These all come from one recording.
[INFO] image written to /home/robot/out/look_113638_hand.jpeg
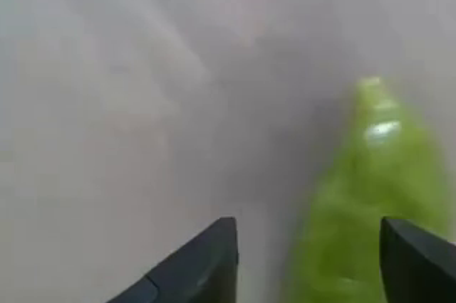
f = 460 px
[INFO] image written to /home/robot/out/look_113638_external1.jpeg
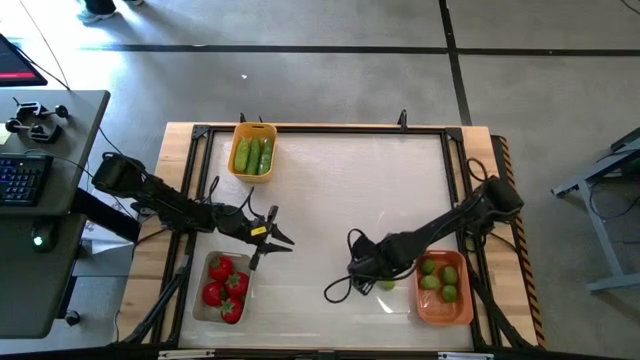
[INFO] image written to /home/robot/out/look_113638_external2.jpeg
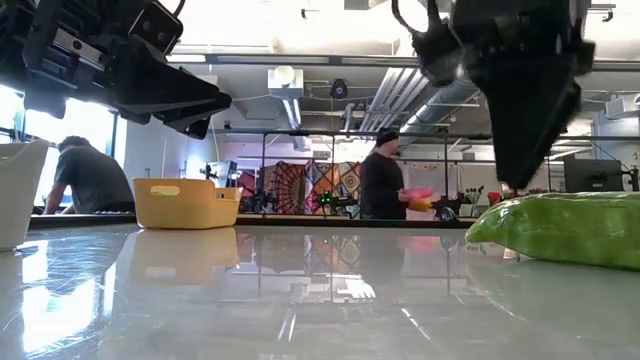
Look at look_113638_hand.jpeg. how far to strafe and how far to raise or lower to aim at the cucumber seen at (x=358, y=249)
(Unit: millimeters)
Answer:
Right 19 mm and down 31 mm
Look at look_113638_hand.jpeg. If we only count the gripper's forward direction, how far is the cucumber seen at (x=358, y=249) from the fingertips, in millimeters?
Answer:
44 mm
